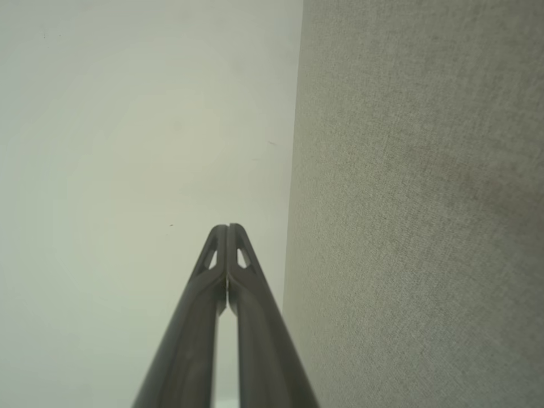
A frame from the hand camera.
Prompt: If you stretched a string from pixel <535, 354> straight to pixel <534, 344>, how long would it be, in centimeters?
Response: 0.4 cm.

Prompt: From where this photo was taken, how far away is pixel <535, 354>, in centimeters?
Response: 11.9 cm.

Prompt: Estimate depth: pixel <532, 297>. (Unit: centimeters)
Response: 12.2 cm.

